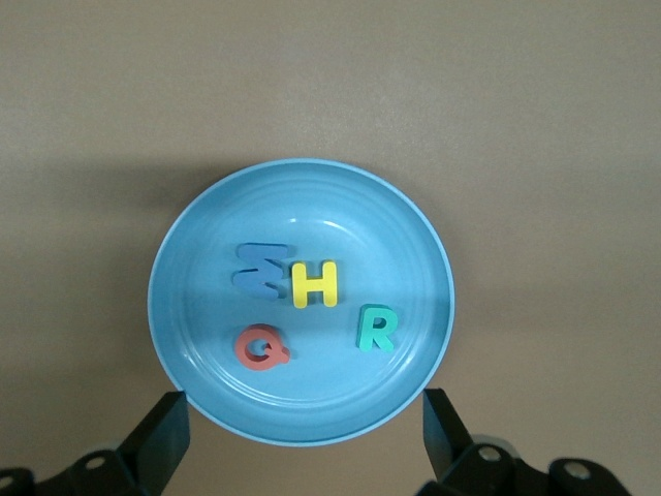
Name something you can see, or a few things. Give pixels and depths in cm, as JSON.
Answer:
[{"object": "blue plate", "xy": [197, 259], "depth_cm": 26.1}]

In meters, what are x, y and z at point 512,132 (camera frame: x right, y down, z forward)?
(0.121, -0.079, 0.268)

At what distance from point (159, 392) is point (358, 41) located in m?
0.28

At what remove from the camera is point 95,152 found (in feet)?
0.82

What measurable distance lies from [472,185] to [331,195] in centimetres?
9.8

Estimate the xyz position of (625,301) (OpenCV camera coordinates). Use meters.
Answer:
(0.222, 0.039, 0.301)

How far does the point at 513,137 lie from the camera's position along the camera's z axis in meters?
0.27

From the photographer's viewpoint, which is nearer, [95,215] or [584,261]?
[95,215]

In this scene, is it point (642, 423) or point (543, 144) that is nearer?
point (543, 144)

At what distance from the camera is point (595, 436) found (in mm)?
325

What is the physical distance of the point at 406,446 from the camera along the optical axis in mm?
314

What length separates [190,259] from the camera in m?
0.26

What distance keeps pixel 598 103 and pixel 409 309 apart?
0.19 m

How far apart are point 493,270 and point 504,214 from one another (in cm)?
4.1

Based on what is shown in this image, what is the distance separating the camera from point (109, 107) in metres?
0.25

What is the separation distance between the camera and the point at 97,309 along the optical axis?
0.895ft

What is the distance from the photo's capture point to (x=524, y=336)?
301mm
